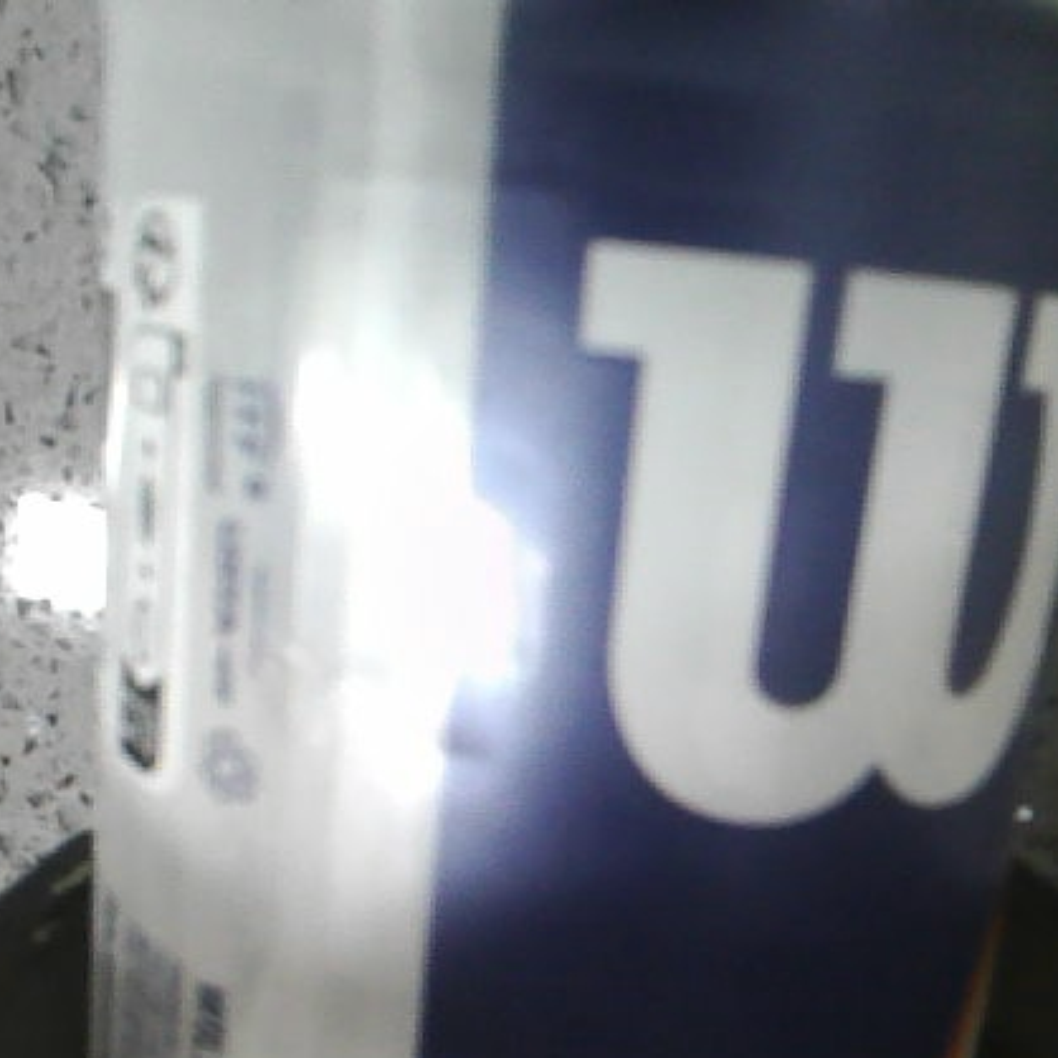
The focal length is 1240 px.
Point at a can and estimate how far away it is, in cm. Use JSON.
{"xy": [608, 373], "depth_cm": 6.3}
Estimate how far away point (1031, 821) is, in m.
0.142
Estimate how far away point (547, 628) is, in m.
0.066
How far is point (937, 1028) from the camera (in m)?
0.083
